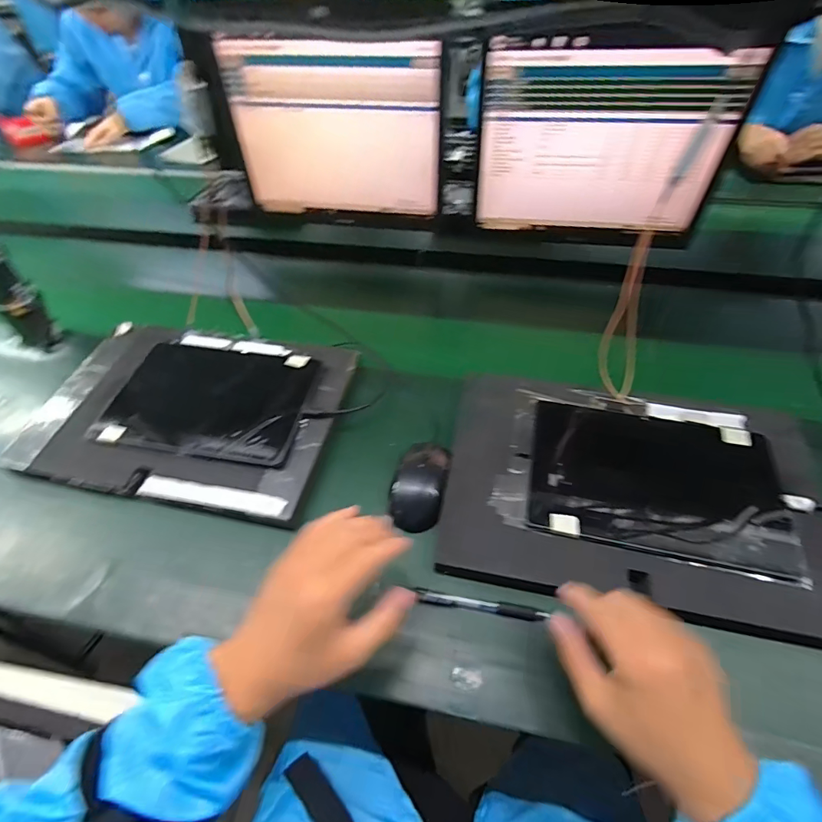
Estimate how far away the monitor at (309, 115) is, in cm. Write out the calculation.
Edge pixels: (205, 67), (440, 67)
Actual size across the line of sight ~ 39.2 cm
Size in pixels = 440 - 205 = 235 px
Focal length ~ 440 px
Depth = focal length * actual size / size in pixels = 440 * 39.2 / 235 = 73.4 cm
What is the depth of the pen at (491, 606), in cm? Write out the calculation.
Edge pixels: (416, 595), (549, 618)
Actual size across the line of sight ~ 13.1 cm
Size in pixels = sqrt((549 - 416)**2 + (618 - 595)**2) = 135 px
Depth = focal length * actual size / size in pixels = 440 * 13.1 / 135 = 42.7 cm
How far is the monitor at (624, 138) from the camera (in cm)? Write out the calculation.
Edge pixels: (484, 58), (772, 58)
Actual size across the line of sight ~ 41.9 cm
Size in pixels = 772 - 484 = 288 px
Depth = focal length * actual size / size in pixels = 440 * 41.9 / 288 = 64.0 cm
